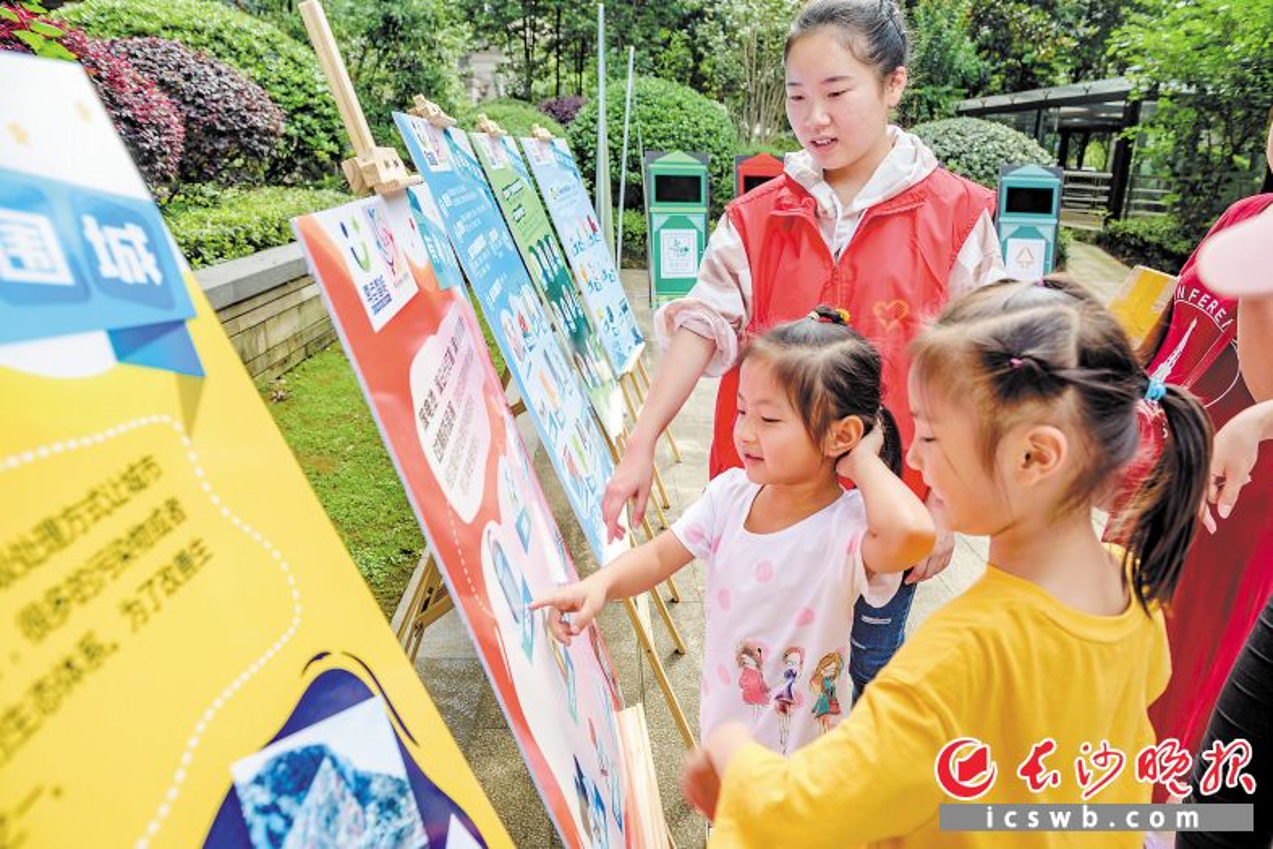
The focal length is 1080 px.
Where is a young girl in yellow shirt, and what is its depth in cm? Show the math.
Pixel: (1029, 605)
Opposite edges: (888, 843), (1121, 332)
Size in pixels = √((1121 - 888)² + (843 - 332)²) = 562 px
Physical size ≈ 57.5 cm
Distance from the camera = focal length × physical size / size in pixels = 1080 × 57.5 / 562 = 110.5 cm
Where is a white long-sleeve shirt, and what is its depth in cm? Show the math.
Pixel: (836, 227)
Opposite edges: (655, 318), (988, 214)
Size in pixels = √((988 - 655)² + (318 - 214)²) = 349 px
Physical size ≈ 56.2 cm
Distance from the camera = focal length × physical size / size in pixels = 1080 × 56.2 / 349 = 173.9 cm
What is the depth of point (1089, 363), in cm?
111.8
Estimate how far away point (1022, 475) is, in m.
1.09
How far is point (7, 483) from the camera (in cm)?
77.8
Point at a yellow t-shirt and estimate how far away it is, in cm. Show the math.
Pixel: (951, 697)
Opposite edges: (711, 836), (1165, 642)
Size in pixels = √((1165 - 711)² + (836 - 642)²) = 494 px
Physical size ≈ 48.7 cm
Distance from the camera = focal length × physical size / size in pixels = 1080 × 48.7 / 494 = 106.5 cm
